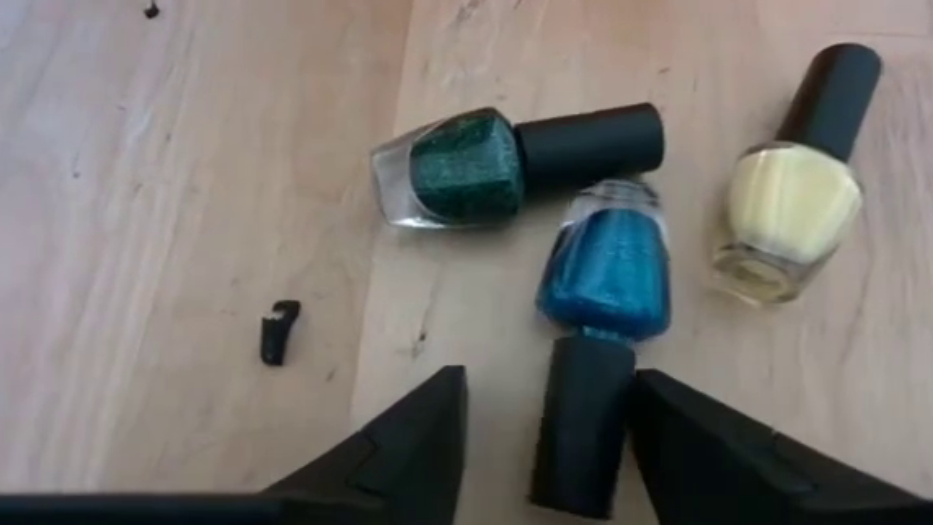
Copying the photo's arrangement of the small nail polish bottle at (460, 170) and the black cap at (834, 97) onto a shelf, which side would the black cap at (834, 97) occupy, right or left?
right
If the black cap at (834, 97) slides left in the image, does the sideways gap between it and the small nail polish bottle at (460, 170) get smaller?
yes
